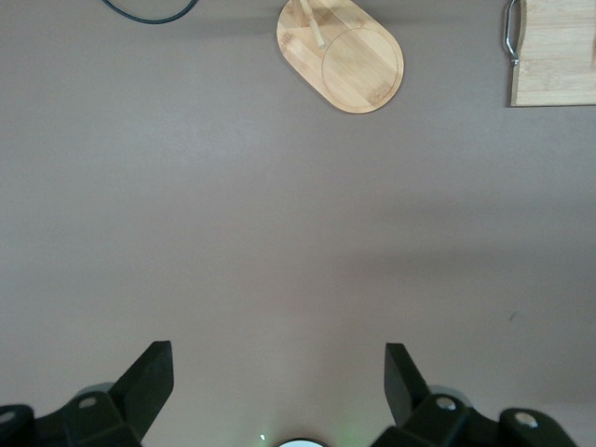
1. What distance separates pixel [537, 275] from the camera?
61.9 cm.
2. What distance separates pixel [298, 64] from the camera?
57.1 cm.
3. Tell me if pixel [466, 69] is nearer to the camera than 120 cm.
Yes.
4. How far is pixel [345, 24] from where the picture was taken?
55.6 cm.
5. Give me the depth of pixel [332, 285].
63.9 cm.
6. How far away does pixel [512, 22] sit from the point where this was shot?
55.1 cm.
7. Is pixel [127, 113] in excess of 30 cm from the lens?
Yes.
